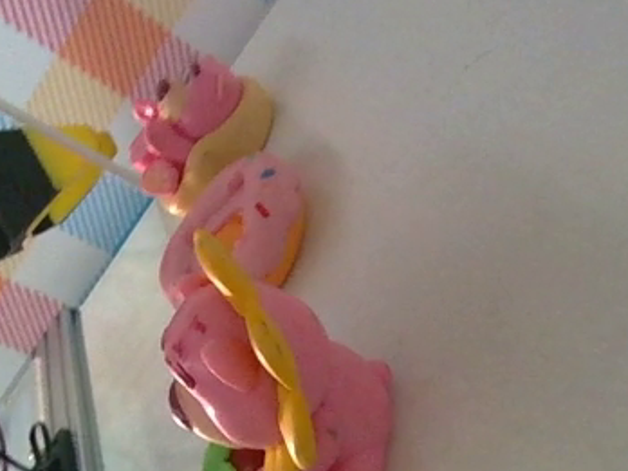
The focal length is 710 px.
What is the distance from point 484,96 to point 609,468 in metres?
0.10

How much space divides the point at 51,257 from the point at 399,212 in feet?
2.39

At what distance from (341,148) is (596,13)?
0.09 metres

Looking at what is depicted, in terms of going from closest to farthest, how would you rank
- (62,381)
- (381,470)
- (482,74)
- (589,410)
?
(589,410)
(381,470)
(482,74)
(62,381)

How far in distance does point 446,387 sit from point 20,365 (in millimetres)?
845

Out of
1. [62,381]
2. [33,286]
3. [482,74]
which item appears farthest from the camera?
[33,286]

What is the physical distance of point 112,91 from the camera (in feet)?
2.55

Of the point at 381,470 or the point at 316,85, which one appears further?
the point at 316,85

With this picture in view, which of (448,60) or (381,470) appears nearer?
(381,470)

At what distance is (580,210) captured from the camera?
0.488 feet

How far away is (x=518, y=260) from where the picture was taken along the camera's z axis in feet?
0.51

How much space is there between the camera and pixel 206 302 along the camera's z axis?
134 mm

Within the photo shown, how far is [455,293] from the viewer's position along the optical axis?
164 mm

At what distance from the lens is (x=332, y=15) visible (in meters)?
0.28

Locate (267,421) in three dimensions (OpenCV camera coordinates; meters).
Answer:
(-0.009, 0.034, 0.130)

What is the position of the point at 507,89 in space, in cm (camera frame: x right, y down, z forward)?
(4.9, -3.7, 18.2)

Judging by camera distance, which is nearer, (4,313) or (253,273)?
(253,273)

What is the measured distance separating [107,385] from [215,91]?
1.589ft

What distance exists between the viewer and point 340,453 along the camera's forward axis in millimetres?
145

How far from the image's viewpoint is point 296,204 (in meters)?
0.22

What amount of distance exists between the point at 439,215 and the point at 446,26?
0.223 ft

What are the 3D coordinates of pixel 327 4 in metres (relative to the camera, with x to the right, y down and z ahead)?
(0.005, -0.092, 0.287)

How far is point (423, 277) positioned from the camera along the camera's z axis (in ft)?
0.57
